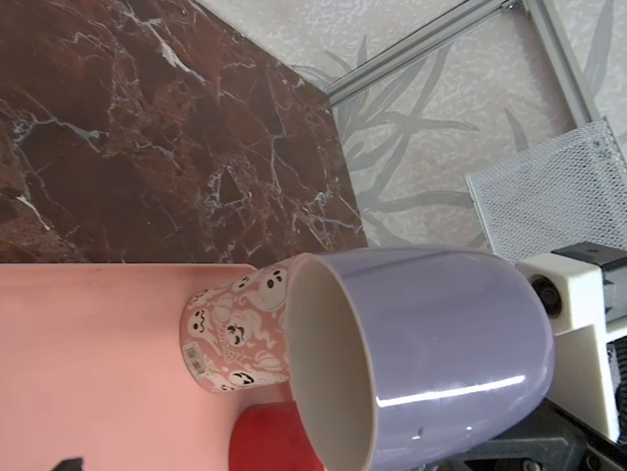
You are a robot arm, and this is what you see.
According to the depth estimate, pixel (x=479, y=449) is 0.200m from the camera.
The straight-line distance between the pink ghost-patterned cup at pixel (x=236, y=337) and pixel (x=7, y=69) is 0.240m.
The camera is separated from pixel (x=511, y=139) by 0.740m.
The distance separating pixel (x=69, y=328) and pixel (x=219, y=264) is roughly 0.168m.
